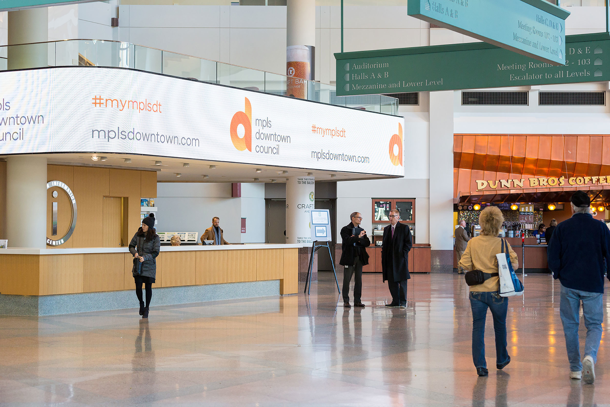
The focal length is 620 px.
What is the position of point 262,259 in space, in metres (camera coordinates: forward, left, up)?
(13.13, 0.89, -1.17)

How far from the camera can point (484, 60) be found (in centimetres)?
838

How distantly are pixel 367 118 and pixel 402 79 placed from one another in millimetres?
6361

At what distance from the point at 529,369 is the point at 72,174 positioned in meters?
10.2

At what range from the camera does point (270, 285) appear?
13.3m

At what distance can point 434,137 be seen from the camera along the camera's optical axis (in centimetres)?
2142

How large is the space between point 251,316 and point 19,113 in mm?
5205

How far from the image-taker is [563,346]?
7.52 meters

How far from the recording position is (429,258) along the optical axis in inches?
816

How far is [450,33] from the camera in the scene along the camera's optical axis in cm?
2128

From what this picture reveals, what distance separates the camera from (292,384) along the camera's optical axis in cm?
555

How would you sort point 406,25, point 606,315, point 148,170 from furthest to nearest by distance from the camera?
point 406,25, point 148,170, point 606,315

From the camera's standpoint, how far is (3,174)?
1203 cm

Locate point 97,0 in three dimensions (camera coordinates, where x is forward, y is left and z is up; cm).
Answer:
(454, 151, 148)

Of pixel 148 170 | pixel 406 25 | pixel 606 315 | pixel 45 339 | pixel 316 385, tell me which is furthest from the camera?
pixel 406 25

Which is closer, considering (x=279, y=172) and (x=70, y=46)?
(x=70, y=46)

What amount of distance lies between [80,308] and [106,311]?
0.44 m

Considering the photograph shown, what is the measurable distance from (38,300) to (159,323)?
2.20 m

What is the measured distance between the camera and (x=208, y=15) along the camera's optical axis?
21.4 meters

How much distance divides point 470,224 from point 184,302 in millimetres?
12666

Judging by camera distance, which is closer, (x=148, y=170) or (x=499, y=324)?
(x=499, y=324)

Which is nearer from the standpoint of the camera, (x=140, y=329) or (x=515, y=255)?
(x=515, y=255)

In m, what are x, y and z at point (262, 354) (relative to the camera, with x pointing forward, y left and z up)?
(6.96, 0.48, -1.68)
